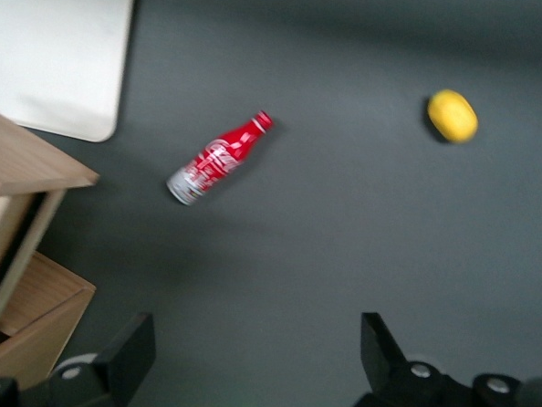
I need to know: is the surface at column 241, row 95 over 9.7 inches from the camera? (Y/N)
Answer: Y
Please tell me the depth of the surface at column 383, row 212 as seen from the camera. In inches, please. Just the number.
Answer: 22.8
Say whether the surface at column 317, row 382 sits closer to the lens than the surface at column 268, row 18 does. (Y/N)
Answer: N
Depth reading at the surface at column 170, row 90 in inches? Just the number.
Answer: 22.1
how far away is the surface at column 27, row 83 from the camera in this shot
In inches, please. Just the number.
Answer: 22.4
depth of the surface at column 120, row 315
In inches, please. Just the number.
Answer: 25.3
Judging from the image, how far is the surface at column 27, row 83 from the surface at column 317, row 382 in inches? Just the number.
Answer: 28.3
